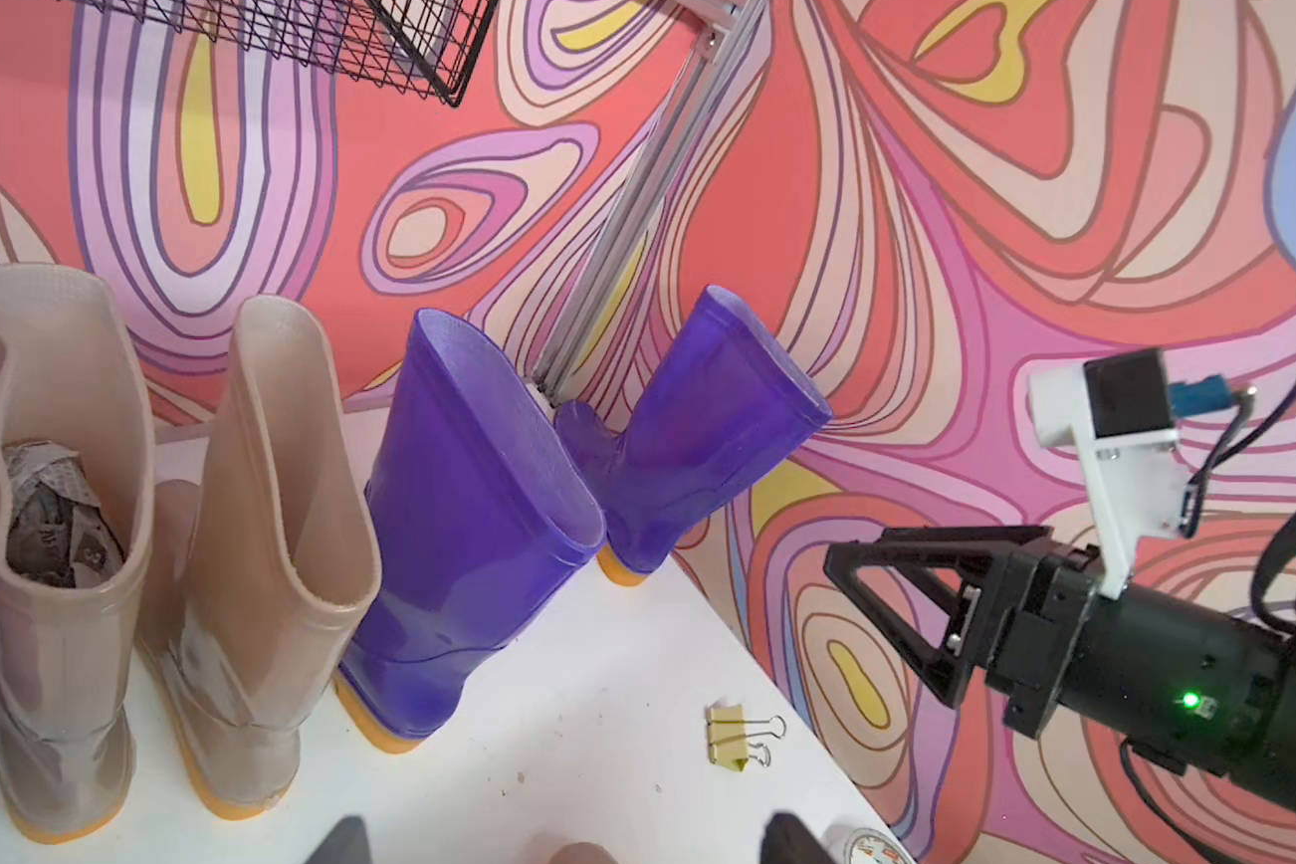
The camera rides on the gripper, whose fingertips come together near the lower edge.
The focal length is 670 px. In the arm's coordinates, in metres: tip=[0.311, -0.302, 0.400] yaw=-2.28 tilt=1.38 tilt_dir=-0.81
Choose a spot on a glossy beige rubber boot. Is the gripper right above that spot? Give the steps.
Glossy beige rubber boot: at (35, 364)
Spot straight below the gripper: below the picture
Gap right in the picture: about -0.173 m
Gap up in the picture: about 0.193 m
Picture right, in the arm's axes = (cos(yaw), sin(yaw)) = (cos(-2.28), sin(-2.28)) = (-0.651, -0.759)
Picture up, in the arm's axes = (-sin(yaw), cos(yaw)) = (0.759, -0.651)
Move = gap right * picture right + gap up * picture up = -0.173 * (-0.651, -0.759) + 0.193 * (0.759, -0.651) = (0.259, 0.006) m
Goal = tip + move = (0.311, -0.302) + (0.259, 0.006) = (0.570, -0.296) m
Length of the move = sqrt(0.259^2 + 0.006^2) = 0.259 m
Lined up (within 0.02 m)? 0.259 >= 0.02, so no
